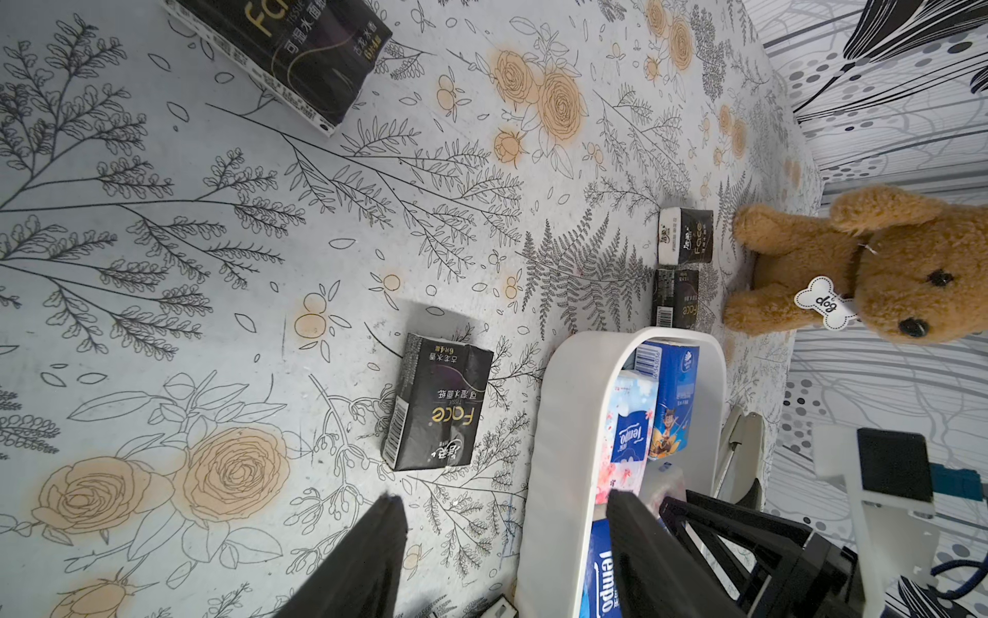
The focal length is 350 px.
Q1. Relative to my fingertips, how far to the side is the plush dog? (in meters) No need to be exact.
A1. right: 0.36

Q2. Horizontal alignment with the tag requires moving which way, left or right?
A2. right

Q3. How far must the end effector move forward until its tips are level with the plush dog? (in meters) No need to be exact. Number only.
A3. 0.25

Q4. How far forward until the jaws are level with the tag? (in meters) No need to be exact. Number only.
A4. 0.27

